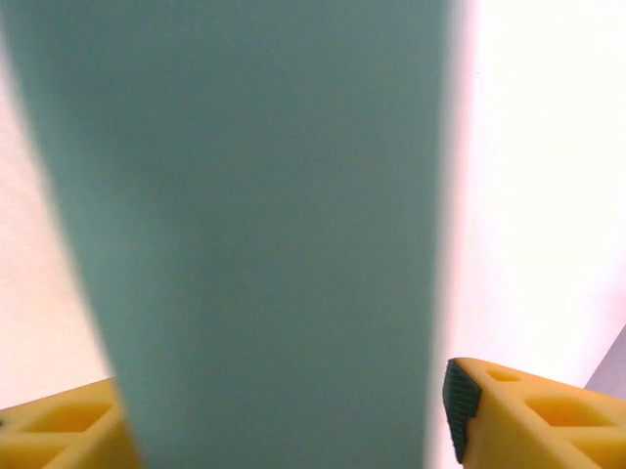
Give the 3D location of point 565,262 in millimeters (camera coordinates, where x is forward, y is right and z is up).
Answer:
(336, 223, -25)

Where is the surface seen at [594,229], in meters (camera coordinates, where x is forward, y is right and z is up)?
(0.357, 0.263, 0.005)

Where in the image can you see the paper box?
(255, 225)

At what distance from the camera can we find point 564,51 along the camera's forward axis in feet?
0.79

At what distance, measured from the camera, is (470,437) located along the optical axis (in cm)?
8.1

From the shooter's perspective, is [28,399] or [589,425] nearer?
[589,425]

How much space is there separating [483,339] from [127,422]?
27.2 centimetres

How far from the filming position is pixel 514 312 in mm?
302

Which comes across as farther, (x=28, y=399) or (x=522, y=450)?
(x=28, y=399)

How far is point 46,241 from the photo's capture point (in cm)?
10.7

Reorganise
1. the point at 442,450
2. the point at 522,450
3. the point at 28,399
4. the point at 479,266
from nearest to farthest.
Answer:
the point at 522,450, the point at 28,399, the point at 479,266, the point at 442,450

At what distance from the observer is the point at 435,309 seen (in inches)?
9.12

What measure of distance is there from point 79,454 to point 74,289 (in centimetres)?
7.2

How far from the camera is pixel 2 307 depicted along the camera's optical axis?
4.13 inches

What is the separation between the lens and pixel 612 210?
1.223ft

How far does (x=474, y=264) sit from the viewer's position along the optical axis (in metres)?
0.25

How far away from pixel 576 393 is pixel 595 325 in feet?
1.55

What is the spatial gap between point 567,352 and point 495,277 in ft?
0.74
